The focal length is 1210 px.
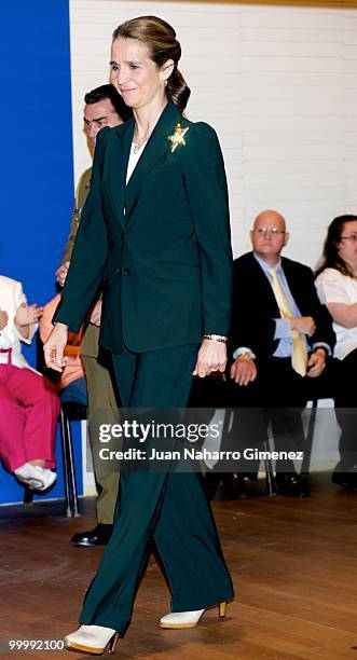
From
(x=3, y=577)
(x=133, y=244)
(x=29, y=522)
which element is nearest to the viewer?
(x=133, y=244)

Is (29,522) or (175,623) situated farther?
(29,522)

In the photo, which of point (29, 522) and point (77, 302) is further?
point (29, 522)

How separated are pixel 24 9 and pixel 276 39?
5.16ft

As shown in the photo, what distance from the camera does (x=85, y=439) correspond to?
6.37 m

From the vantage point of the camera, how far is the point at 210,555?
332cm

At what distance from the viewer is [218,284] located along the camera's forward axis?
3137 mm

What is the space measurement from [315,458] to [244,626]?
12.2 ft

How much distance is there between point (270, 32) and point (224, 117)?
0.58 m

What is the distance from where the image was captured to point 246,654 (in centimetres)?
311

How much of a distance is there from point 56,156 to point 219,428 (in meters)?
1.74

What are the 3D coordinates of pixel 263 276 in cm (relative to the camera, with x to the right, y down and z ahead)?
(44, -28, 629)

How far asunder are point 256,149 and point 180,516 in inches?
156

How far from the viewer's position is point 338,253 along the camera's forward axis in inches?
265

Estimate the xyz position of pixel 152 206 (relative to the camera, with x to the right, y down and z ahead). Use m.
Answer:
(-0.07, -0.32, 3.14)

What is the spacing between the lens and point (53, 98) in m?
6.22

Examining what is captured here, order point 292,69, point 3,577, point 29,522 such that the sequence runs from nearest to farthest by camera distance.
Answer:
1. point 3,577
2. point 29,522
3. point 292,69

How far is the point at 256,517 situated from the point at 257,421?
2.52ft

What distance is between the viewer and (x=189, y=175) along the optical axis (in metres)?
3.14

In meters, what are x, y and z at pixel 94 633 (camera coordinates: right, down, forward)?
(-0.21, 0.76, 3.05)

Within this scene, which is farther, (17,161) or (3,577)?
(17,161)

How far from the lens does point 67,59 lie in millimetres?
6242

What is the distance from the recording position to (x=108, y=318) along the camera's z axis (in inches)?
127
